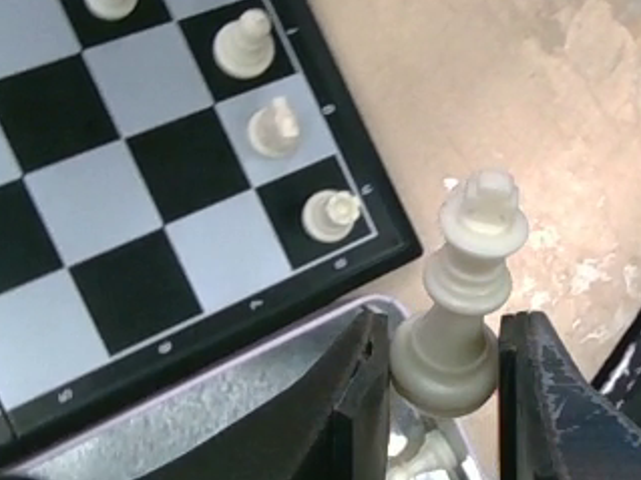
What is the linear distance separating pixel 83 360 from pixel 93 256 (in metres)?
0.03

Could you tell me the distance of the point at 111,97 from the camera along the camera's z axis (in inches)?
11.84

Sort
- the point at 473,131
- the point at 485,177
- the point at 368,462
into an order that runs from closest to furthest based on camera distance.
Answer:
the point at 368,462, the point at 485,177, the point at 473,131

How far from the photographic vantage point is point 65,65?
29.9 centimetres

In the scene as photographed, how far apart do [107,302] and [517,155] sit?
16.3cm

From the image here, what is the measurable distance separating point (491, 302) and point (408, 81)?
8.79 inches

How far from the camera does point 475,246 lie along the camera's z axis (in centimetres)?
12.0

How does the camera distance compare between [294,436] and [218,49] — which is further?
[218,49]

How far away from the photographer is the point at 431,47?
0.34 meters

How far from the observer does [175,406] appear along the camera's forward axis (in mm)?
302

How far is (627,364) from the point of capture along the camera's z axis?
34.1 centimetres

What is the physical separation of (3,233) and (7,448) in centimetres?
6.4

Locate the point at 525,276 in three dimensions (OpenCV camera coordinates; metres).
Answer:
(0.082, 0.015, 0.340)

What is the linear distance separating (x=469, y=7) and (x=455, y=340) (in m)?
0.25

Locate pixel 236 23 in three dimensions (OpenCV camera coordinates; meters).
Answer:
(-0.027, -0.074, 0.302)

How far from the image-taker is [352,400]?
103mm

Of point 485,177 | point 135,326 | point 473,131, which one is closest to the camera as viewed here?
point 485,177

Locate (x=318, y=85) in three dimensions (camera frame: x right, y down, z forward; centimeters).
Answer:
(0.0, -5.6, 31.6)

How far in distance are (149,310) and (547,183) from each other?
0.528ft

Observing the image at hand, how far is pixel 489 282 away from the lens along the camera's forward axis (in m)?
0.13

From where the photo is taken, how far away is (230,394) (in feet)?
1.01

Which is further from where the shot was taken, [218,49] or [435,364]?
[218,49]

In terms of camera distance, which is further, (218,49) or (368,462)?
(218,49)
